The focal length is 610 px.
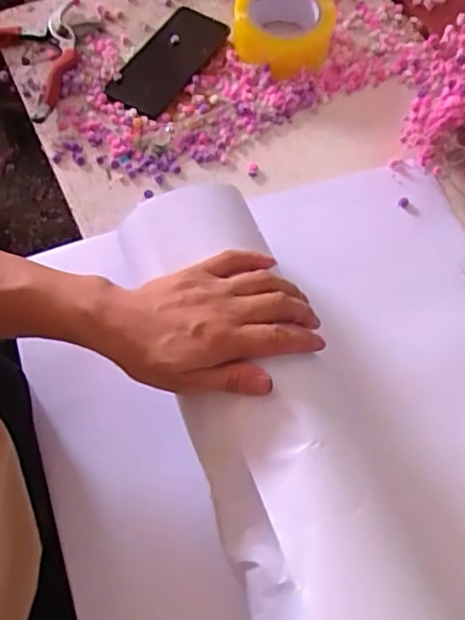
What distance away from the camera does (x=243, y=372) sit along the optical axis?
0.436 metres

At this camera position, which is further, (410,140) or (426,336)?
(410,140)

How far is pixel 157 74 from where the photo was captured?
70.1cm

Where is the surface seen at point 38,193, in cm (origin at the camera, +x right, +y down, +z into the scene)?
(-46.0, -27.8, 142.0)

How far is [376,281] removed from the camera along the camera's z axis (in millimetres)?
575

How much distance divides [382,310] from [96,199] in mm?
312

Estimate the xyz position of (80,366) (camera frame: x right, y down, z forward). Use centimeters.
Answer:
(-14.5, 5.4, 57.5)

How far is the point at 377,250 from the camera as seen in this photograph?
594mm

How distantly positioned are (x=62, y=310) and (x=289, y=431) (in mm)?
182

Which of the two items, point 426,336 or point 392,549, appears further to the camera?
point 426,336

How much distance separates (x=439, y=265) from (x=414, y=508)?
0.798 ft

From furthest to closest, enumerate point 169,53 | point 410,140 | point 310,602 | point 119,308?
point 169,53 → point 410,140 → point 119,308 → point 310,602

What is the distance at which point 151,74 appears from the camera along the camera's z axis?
0.703m

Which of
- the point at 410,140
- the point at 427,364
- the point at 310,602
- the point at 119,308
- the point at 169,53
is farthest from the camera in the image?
the point at 169,53

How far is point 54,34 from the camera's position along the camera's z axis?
28.64 inches

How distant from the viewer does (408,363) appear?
0.543 m

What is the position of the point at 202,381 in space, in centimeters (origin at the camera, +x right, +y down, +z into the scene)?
(-2.2, 5.1, 43.2)

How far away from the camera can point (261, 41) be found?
0.693 metres

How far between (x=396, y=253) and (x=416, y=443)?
19.0cm

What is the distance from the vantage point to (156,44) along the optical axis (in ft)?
2.373

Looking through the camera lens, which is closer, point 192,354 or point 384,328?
point 192,354

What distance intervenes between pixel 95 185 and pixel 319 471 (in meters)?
0.390

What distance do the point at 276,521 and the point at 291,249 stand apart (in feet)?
0.853
